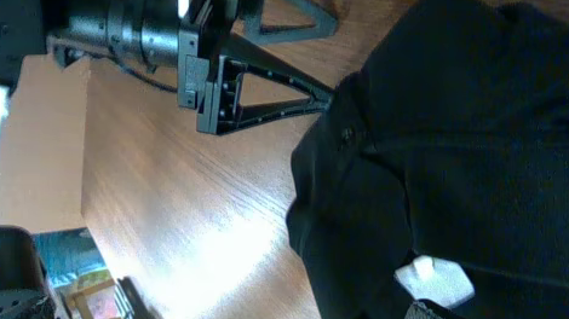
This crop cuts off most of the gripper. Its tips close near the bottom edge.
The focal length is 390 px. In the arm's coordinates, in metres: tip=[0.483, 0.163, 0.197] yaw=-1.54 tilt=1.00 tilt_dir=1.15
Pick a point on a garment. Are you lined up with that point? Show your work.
Garment: at (449, 169)
Going straight down, the gripper lands at: (502, 238)
Error right in the image ≈ -0.023 m
Error up in the image ≈ 0.033 m
Image right, in the arm's axes = (cos(yaw), sin(yaw)) = (cos(-1.54), sin(-1.54)) = (0.031, -1.000)
Image up, in the arm's axes = (-sin(yaw), cos(yaw)) = (1.000, 0.031)
Move = error right * image right + error up * image up = -0.023 * (0.031, -1.000) + 0.033 * (1.000, 0.031) = (0.032, 0.024) m
Goal = tip + move = (0.483, 0.163) + (0.032, 0.024) = (0.515, 0.187) m
Distance to move = sqrt(0.032^2 + 0.024^2) = 0.040 m
Lined up (within 0.02 m)? 0.040 >= 0.02, so no
